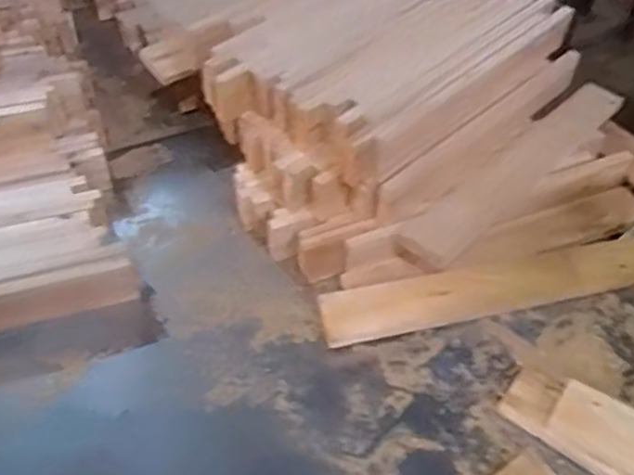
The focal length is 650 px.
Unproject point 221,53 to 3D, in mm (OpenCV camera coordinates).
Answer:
(-138, -267, 944)

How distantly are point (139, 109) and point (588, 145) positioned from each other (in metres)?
0.805

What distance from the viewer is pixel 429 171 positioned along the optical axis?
3.004 feet

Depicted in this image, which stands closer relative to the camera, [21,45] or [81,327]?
[81,327]

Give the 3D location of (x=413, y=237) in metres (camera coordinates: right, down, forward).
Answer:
(0.133, 0.001, 0.886)

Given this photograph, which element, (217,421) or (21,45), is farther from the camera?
(21,45)

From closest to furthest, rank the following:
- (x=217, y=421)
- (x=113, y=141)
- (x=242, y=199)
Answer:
(x=217, y=421)
(x=242, y=199)
(x=113, y=141)

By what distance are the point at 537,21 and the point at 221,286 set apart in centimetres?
66.1

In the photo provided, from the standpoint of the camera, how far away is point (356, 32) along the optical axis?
0.995 meters

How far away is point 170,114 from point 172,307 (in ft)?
1.466

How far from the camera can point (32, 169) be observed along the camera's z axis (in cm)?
97.2

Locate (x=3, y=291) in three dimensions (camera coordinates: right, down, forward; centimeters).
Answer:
(-38.7, 6.7, 81.2)

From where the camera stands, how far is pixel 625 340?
854mm

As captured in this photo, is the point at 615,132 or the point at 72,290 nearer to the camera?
the point at 72,290

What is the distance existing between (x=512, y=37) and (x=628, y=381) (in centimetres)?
53.7

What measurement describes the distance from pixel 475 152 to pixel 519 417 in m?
0.416

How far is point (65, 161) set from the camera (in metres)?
0.979

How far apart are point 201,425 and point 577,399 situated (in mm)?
435

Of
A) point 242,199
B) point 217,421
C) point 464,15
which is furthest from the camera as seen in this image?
point 464,15

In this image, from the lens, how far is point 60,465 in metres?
0.723

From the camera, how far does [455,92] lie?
906mm

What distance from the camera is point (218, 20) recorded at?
3.228 feet

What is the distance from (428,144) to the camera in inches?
35.55
